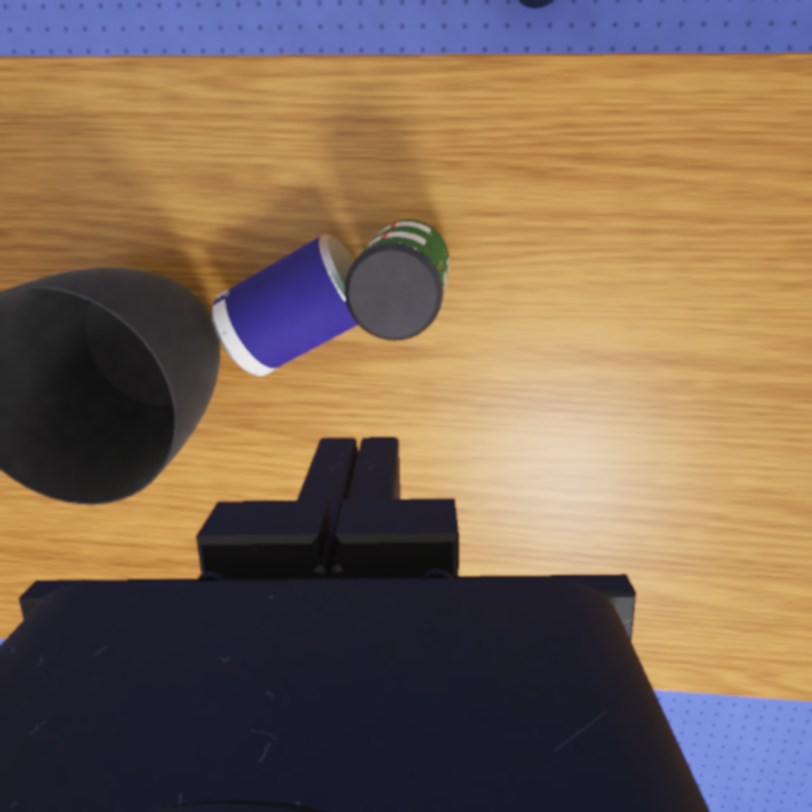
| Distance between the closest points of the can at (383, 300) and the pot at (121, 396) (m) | 0.13 |
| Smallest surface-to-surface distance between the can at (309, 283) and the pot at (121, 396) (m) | 0.01 |
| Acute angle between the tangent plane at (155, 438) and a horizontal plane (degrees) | 79 |
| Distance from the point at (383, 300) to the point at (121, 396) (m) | 0.31 |
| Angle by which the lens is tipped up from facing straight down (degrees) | 24 |
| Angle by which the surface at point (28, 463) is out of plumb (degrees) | 1 |
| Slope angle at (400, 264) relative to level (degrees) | 0 |
